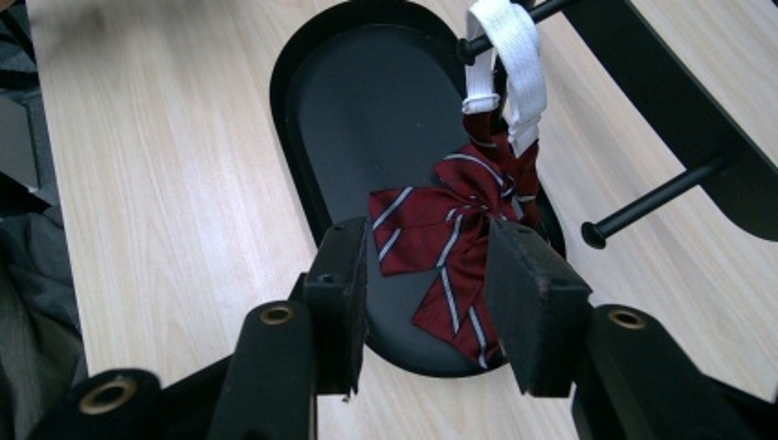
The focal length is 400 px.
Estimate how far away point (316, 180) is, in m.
0.315
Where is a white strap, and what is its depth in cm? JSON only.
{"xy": [503, 24], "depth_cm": 12.1}
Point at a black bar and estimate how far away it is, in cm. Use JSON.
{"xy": [595, 231], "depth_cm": 10.9}
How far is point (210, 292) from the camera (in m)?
0.301
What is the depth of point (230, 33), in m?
0.367
